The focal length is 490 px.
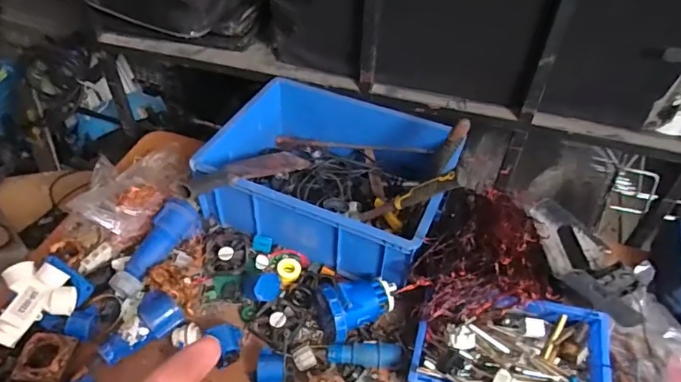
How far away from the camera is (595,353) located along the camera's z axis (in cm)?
83.1

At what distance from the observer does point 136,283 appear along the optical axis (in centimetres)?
91.7

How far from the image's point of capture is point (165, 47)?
1.234m

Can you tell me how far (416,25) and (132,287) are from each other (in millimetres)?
797

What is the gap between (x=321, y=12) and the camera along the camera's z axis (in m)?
1.090

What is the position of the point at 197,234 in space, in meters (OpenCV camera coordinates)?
(-0.292, 0.089, 1.002)

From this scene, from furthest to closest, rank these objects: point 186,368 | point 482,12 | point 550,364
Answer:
point 482,12 > point 550,364 > point 186,368

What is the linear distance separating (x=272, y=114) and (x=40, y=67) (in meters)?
1.015

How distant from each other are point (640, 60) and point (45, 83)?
1822 millimetres

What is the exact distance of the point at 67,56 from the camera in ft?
5.512

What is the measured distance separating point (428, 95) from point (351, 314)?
0.573 m

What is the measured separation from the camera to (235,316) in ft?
3.117

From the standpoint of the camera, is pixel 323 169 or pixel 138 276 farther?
pixel 323 169

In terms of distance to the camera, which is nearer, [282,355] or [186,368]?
[186,368]

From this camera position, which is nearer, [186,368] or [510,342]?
[186,368]

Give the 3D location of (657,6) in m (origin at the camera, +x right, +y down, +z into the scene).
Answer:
(0.586, -0.342, 0.907)

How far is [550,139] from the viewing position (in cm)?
145.6

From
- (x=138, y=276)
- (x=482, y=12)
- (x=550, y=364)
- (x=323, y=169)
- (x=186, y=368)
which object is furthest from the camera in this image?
(x=323, y=169)

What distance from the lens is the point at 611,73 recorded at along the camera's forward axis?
101.1 cm

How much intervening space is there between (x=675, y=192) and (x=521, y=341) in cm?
61.9

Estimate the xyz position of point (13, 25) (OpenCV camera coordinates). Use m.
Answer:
(-1.357, -0.689, 2.038)

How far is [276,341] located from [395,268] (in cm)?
25.7

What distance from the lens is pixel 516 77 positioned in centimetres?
105.9
